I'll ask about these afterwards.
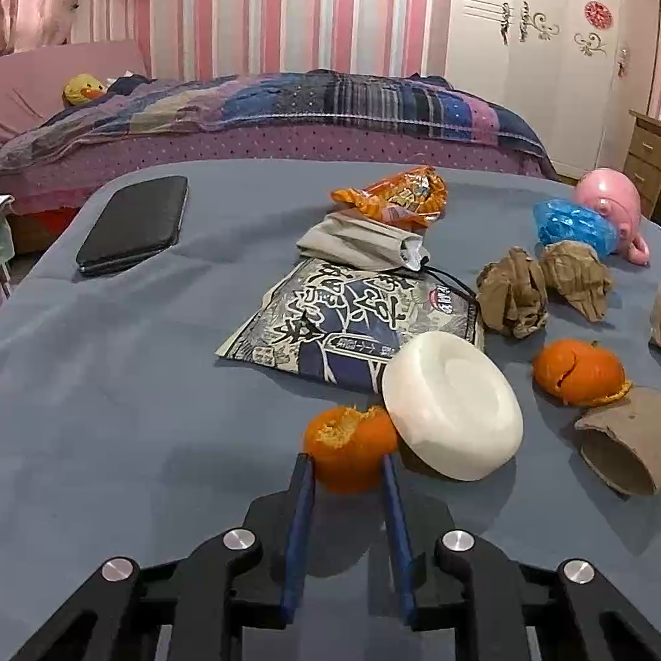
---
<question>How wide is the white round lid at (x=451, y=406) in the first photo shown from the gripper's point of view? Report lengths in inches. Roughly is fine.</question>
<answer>I'd estimate 2 inches.</answer>
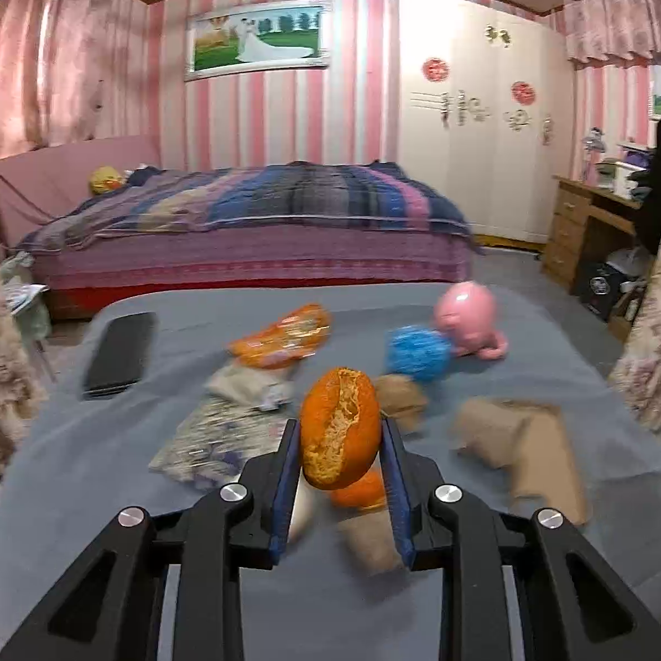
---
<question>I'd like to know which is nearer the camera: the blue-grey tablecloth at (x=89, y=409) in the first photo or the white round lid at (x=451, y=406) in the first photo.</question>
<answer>I'd say the white round lid.</answer>
